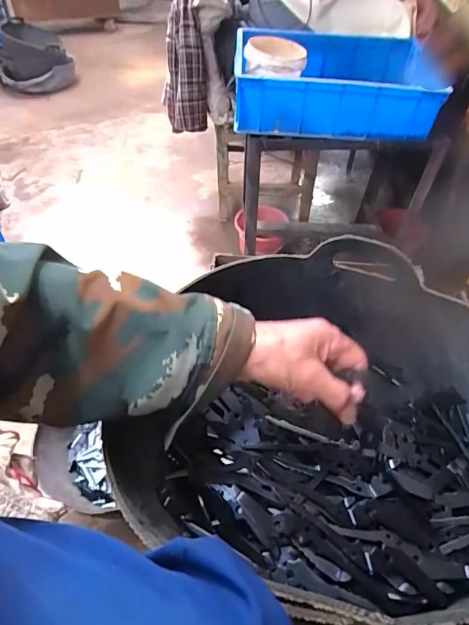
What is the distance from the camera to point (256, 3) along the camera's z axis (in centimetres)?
127.2

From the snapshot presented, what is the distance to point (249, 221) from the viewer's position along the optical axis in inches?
52.11

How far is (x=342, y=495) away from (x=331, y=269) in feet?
0.866

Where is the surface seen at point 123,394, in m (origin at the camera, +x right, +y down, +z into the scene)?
(-0.086, 0.063, 0.322)

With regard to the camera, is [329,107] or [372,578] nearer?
[372,578]

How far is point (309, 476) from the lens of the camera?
405 millimetres

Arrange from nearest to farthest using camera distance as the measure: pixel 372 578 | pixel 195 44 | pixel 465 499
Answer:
pixel 372 578, pixel 465 499, pixel 195 44

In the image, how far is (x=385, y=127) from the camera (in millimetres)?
1050

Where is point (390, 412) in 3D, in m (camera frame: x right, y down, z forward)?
(0.176, 0.112, 0.474)

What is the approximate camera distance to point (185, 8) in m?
1.155

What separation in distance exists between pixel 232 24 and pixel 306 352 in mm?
1275

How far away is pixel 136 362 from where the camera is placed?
0.323 m

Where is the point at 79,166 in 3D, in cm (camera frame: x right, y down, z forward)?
(-85.9, -80.9, 225.9)

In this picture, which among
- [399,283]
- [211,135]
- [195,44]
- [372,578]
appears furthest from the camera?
[211,135]

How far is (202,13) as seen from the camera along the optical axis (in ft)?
3.869

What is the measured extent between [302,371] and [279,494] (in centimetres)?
13.3

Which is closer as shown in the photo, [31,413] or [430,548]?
[31,413]

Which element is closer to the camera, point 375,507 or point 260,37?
point 375,507

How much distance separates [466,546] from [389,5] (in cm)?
145.9

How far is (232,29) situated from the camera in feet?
4.016

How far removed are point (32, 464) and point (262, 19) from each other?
4.694 feet

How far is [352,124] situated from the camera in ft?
3.493

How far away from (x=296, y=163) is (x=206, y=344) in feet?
6.170
